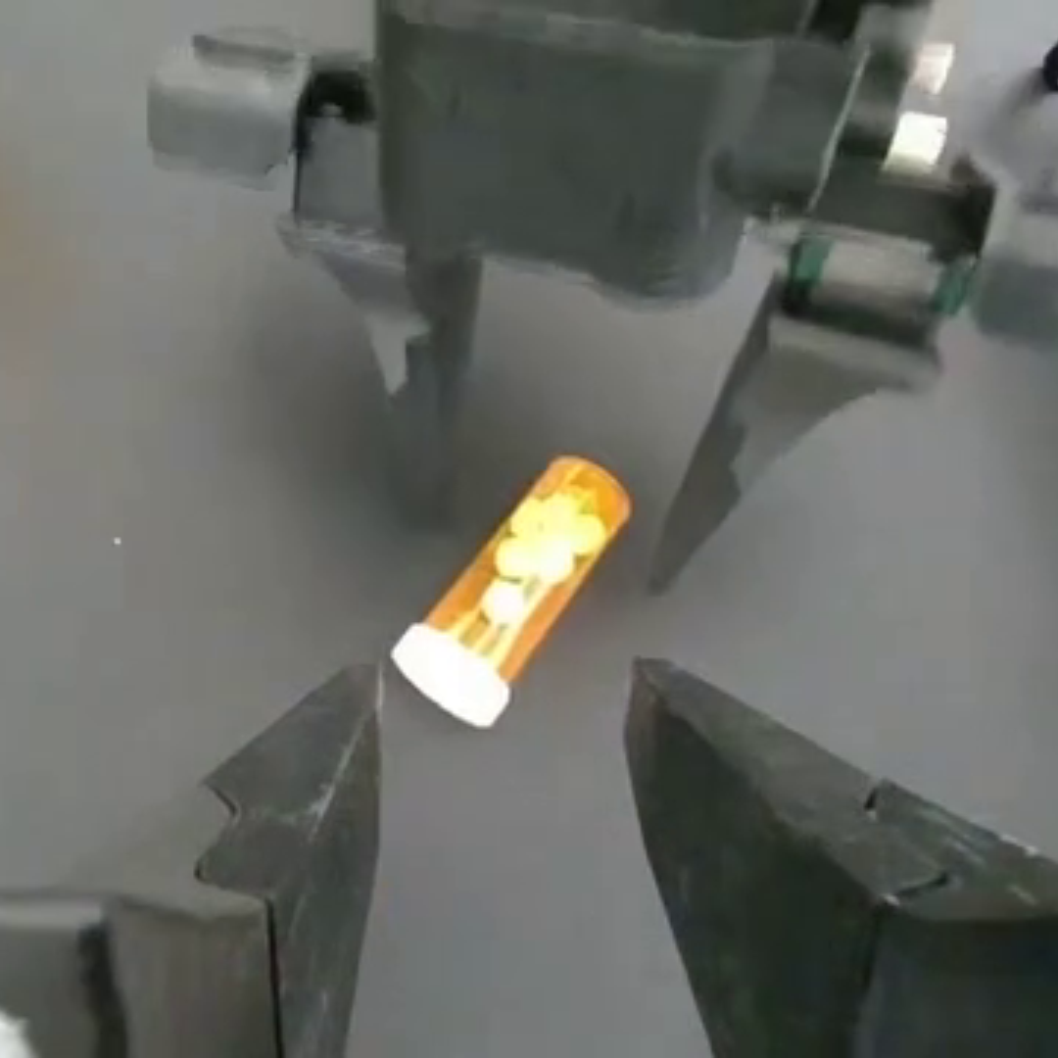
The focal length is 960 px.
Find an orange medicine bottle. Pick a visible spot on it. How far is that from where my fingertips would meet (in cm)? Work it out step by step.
Where the fingertips would meet: at (503, 695), depth ≈ 10.9 cm
Orange medicine bottle: at (459, 650), depth ≈ 20.6 cm
Ahead = object depth - fingertip depth = 20.6 - 10.9 = 9.7 cm
Right of the fingertips ≈ 0.0 cm
Down from the fingertips ≈ 0.7 cm
Total distance = √(ahead² + right² + down²) = √(9.7² + 0.0² + 0.7²) = 9.7 cm
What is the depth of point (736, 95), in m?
0.103
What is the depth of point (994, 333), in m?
0.151
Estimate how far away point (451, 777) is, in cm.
21.3
